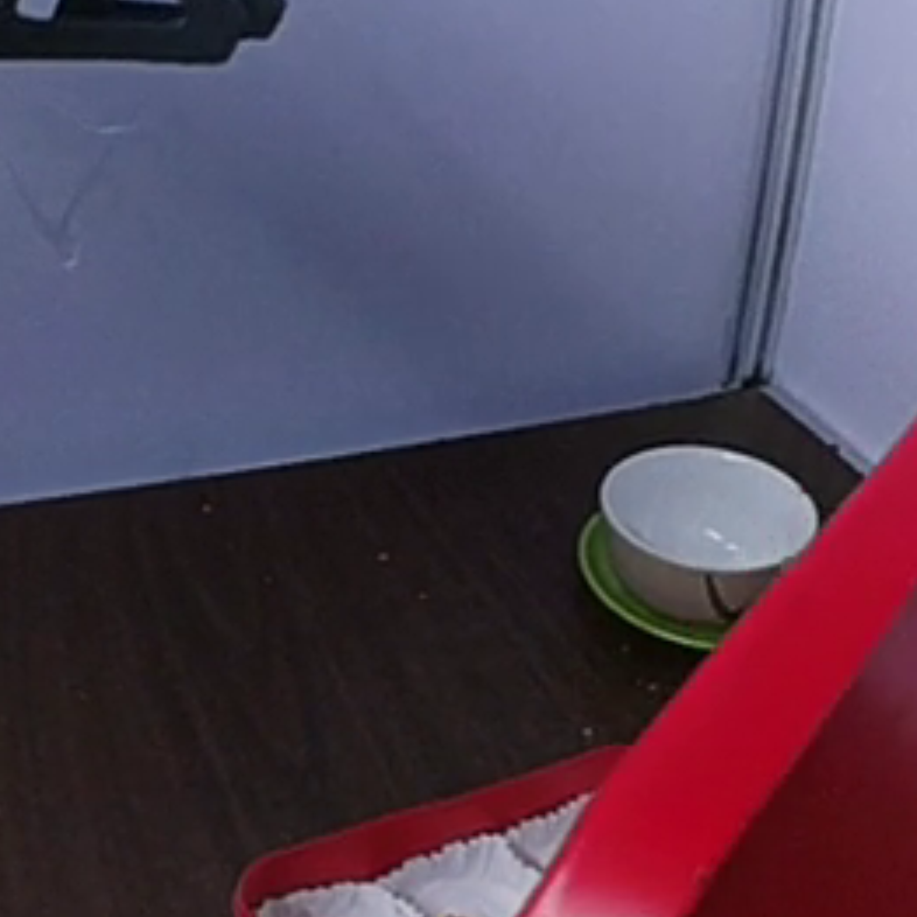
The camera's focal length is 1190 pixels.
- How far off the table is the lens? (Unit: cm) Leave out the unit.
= 41.2
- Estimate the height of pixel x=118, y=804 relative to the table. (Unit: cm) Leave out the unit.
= 0.0
